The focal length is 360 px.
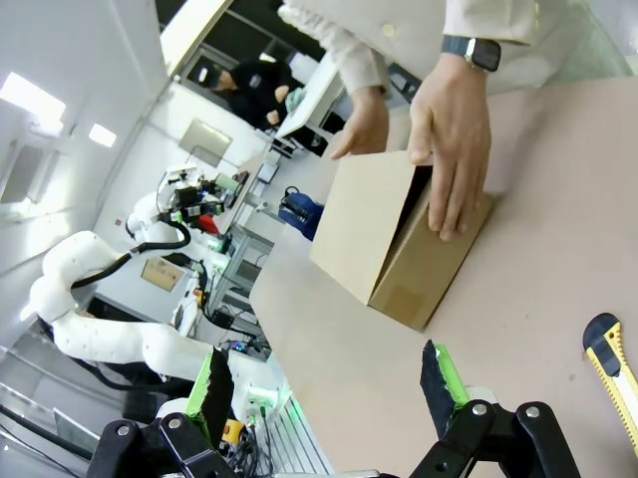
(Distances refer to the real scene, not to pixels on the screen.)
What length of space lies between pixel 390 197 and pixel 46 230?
415.9 centimetres

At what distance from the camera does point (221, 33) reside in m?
5.356

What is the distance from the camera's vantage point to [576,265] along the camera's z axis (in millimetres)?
279

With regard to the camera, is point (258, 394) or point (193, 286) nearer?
point (258, 394)

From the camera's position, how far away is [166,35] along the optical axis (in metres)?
4.949

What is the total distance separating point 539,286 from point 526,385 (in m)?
0.099

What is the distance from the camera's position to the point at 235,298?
8.855ft

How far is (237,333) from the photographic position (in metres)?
2.694

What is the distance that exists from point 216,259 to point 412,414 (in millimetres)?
2359

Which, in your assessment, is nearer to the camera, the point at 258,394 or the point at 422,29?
the point at 422,29

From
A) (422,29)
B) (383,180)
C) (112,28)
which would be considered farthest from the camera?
(112,28)

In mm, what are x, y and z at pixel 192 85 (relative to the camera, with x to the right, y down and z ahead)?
(-2129, -2747, 5448)

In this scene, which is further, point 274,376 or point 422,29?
point 274,376

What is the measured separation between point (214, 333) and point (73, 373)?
7.143ft

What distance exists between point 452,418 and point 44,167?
3606mm

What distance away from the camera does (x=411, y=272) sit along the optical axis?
0.406 m

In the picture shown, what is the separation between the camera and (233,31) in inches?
212.42

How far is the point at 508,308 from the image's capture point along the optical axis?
0.331 metres

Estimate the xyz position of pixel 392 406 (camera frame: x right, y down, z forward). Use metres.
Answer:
(0.089, 0.194, 0.408)

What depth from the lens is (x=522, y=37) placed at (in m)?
0.282

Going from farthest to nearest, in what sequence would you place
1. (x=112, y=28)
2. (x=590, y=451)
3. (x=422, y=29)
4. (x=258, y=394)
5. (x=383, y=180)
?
(x=112, y=28), (x=258, y=394), (x=422, y=29), (x=383, y=180), (x=590, y=451)

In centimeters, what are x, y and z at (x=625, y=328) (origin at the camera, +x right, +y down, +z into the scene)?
(24.6, 6.5, 21.0)

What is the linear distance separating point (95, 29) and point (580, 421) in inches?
133.17
